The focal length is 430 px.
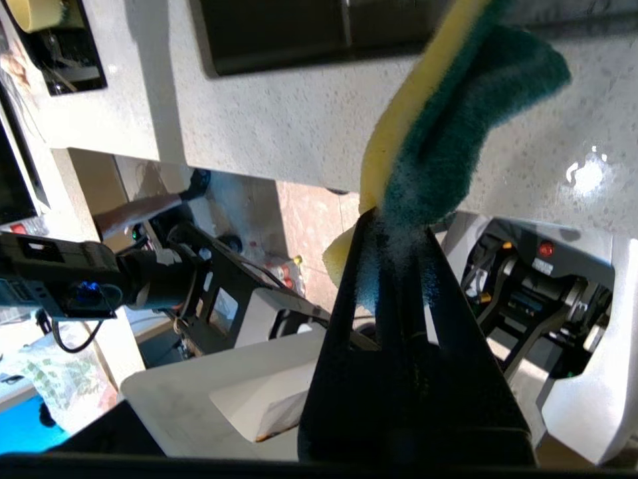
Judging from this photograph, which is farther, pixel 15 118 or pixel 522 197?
pixel 15 118

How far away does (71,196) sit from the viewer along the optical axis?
112.8 centimetres

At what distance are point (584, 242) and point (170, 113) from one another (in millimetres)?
811

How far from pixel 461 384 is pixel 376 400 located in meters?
0.02

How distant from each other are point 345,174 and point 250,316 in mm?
285

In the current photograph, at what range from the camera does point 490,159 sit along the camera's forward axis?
0.26 metres

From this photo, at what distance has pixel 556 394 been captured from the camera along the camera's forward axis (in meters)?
0.99

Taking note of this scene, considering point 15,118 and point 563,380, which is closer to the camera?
point 563,380

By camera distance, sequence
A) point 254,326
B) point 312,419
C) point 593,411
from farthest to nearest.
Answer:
point 593,411 → point 254,326 → point 312,419

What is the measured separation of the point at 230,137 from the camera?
461 mm

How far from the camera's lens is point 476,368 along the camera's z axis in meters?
0.08

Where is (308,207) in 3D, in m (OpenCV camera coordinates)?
(-0.041, -0.138, 1.828)

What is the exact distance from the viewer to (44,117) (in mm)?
983

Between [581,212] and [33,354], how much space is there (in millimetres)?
1651

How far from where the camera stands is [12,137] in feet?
3.87

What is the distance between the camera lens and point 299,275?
2014mm

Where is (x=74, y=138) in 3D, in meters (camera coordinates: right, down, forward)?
(-0.480, -0.199, 0.880)

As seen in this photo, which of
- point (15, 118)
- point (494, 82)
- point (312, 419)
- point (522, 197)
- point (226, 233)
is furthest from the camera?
point (226, 233)

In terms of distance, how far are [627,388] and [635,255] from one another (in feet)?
1.04

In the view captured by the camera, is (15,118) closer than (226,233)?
Yes

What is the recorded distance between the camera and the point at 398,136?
103mm

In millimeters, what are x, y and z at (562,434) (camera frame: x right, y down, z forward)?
(609, 488, 1012)

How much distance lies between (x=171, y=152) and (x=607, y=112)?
1.668 feet
